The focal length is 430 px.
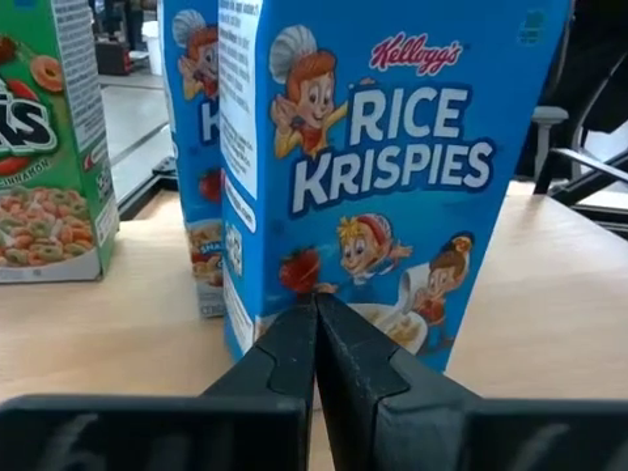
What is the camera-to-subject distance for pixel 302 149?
9.0 centimetres

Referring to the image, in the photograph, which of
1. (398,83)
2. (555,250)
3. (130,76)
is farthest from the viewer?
(130,76)

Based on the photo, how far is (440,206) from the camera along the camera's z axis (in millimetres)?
109

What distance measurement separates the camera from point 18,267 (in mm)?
171

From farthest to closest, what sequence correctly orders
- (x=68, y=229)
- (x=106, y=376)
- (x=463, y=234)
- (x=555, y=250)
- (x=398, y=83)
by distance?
(x=555, y=250) > (x=68, y=229) > (x=106, y=376) > (x=463, y=234) > (x=398, y=83)

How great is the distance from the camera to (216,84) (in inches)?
5.20

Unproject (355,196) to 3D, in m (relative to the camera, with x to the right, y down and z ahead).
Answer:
(0.009, -0.009, 0.101)

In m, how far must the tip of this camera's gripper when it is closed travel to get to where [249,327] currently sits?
0.022

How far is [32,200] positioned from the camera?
0.516 feet

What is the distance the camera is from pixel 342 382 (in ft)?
0.250

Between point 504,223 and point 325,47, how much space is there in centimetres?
22.7

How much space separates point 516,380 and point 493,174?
9.1 centimetres

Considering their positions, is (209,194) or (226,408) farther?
(209,194)

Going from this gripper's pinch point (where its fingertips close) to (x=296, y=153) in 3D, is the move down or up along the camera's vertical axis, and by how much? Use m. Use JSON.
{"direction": "up", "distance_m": 0.037}

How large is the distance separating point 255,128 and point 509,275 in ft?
0.587

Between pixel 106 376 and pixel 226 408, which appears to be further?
pixel 106 376

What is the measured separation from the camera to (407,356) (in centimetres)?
7.2

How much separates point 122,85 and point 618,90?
183.82 inches

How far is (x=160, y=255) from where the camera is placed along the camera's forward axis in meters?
0.208

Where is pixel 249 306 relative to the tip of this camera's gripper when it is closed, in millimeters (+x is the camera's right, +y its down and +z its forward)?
(-19, 0, 6)

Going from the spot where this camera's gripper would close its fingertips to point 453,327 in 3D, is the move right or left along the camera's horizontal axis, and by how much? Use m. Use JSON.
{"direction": "right", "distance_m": 0.042}

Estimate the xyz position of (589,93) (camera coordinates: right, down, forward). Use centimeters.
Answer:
(93.7, -48.5, 152.1)

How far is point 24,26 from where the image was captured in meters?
0.128

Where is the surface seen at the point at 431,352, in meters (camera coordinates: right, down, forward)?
(0.037, 0.037, 0.139)

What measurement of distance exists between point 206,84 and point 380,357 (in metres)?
0.101

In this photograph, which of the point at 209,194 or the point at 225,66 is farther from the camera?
the point at 209,194

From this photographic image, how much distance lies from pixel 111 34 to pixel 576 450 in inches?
243.19
